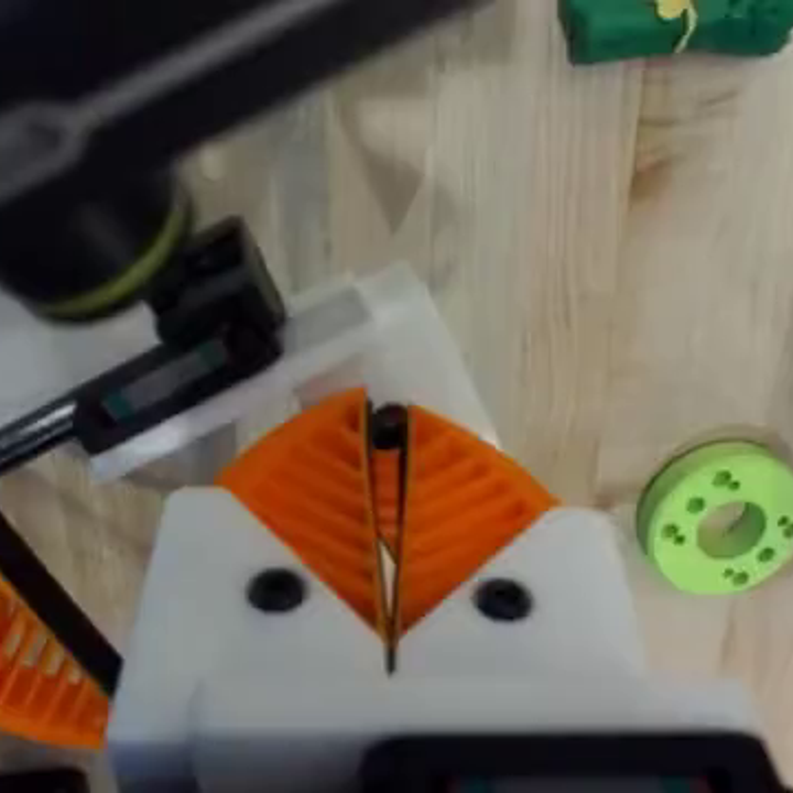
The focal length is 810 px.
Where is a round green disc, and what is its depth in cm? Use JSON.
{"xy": [723, 505], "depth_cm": 44.2}
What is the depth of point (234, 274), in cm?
17.8
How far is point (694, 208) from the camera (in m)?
0.374
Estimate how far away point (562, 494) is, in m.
0.429
